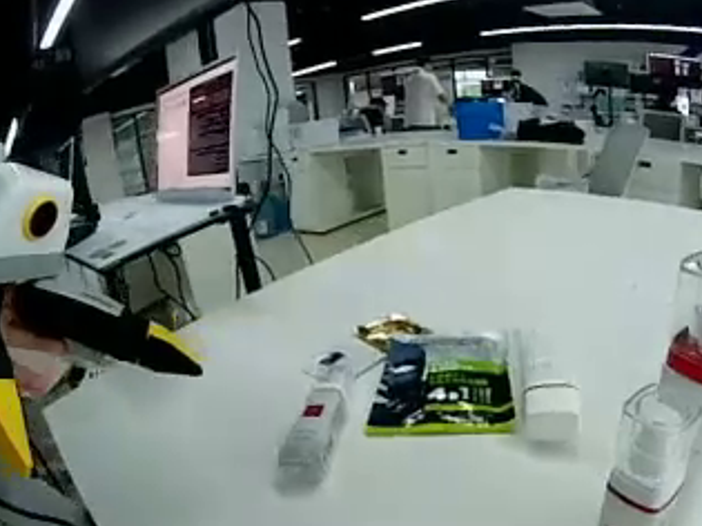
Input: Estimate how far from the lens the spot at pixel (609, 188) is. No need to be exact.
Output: The camera is 190 cm from the spot at pixel (609, 188).
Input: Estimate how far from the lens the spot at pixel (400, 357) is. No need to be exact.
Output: The camera is 45 cm from the spot at pixel (400, 357).
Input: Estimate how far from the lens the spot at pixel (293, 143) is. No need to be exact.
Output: The camera is 399 cm from the spot at pixel (293, 143).
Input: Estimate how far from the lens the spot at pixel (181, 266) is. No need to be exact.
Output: The camera is 223 cm from the spot at pixel (181, 266).
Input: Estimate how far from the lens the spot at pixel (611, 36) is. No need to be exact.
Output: The camera is 489 cm from the spot at pixel (611, 36).
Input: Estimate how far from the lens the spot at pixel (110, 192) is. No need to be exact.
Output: The camera is 515 cm from the spot at pixel (110, 192).
